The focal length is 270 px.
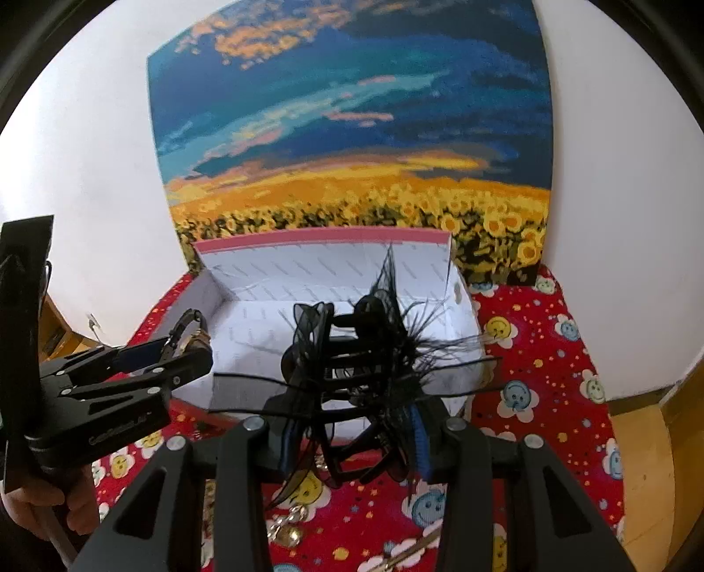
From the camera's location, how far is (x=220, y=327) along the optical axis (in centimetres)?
29.2

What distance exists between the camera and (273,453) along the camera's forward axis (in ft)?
0.22

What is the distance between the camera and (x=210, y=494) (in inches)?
4.97

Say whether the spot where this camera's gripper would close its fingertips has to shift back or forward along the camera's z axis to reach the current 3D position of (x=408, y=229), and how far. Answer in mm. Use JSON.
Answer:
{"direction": "forward", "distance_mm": 89}

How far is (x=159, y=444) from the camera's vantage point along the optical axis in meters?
0.18

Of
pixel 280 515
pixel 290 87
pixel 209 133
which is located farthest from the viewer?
pixel 209 133

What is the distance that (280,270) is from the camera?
0.28 m

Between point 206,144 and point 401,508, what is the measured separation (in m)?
0.41

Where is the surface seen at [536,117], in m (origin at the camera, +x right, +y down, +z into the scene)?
(0.183, -0.188, 0.172)

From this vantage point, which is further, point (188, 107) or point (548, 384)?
point (188, 107)

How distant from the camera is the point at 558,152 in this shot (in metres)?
0.21

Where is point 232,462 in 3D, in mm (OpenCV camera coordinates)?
(-31, 41, 57)

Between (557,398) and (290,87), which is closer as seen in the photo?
(557,398)

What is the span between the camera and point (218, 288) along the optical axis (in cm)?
31.9

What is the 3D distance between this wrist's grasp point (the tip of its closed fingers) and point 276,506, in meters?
0.12

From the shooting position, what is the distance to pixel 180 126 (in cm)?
24.3

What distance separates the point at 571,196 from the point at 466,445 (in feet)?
1.16

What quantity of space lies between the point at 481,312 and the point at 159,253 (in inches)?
22.73

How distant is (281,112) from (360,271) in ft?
0.64

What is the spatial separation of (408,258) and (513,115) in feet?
0.62

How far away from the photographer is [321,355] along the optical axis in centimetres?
10.1

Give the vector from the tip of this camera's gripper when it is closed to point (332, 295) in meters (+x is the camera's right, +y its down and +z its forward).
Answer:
(-0.023, -0.047, 0.167)

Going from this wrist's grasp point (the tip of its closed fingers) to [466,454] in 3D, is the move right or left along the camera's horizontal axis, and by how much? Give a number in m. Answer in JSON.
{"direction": "right", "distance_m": 0.030}

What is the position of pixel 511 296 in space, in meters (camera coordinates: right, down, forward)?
(0.181, -0.010, 0.269)

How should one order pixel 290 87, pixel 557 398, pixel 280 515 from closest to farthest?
1. pixel 280 515
2. pixel 557 398
3. pixel 290 87

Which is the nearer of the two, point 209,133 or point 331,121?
point 331,121

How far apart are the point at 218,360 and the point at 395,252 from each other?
0.679 ft
